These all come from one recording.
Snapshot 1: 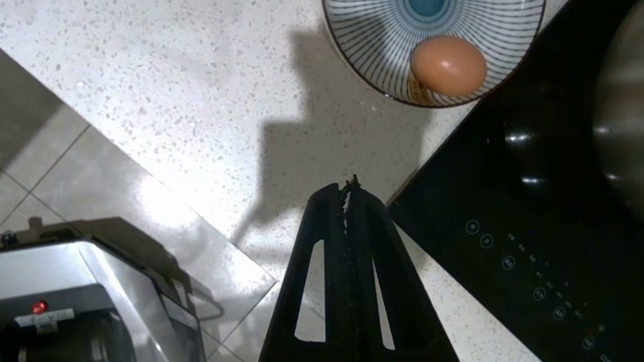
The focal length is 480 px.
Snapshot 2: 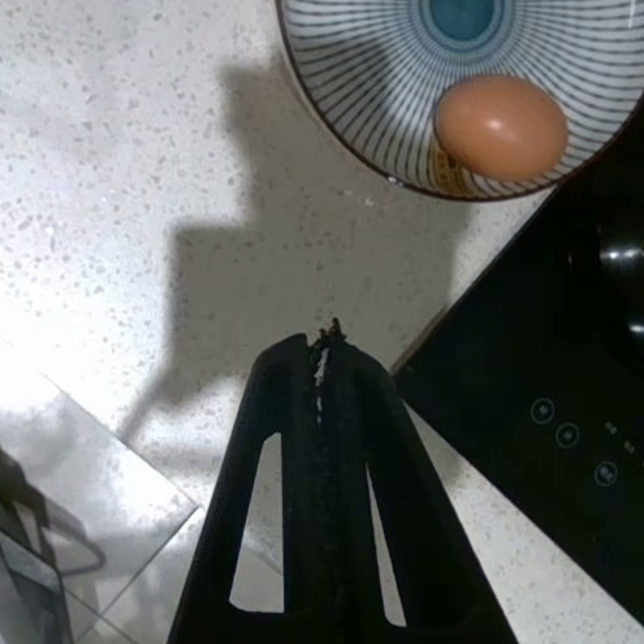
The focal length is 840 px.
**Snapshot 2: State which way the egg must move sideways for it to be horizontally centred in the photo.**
left

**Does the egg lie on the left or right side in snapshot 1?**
right

